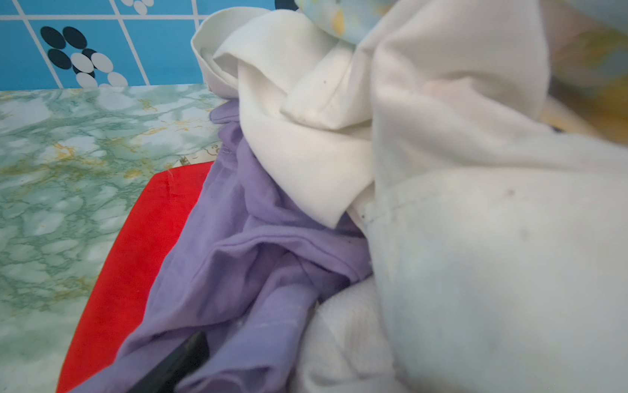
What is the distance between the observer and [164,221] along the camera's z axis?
19.9 centimetres

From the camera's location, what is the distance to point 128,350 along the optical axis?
105 mm

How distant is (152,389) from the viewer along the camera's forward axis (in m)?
0.067

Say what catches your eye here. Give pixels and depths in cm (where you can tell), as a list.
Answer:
- red cloth (133, 273): 17.0 cm
- lavender cloth (254, 262)
- white cloth (494, 255)

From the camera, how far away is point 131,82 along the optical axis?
398mm

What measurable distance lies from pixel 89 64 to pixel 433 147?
50.0 centimetres

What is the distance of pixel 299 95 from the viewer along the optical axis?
0.102m

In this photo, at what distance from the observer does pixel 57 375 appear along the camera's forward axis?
0.152 metres

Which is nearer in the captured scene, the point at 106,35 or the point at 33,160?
the point at 33,160

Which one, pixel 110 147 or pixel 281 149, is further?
pixel 110 147

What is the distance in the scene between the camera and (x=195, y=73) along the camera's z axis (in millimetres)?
397

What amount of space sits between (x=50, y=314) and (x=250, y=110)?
190 millimetres

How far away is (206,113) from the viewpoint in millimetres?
324

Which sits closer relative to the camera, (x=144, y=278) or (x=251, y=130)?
(x=251, y=130)

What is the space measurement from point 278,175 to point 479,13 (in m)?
0.074

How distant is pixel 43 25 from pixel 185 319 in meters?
0.455

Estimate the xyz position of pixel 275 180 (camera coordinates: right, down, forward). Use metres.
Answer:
(-0.015, -0.006, 0.102)

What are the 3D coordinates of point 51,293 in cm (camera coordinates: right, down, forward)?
(-17.9, 6.2, 18.3)
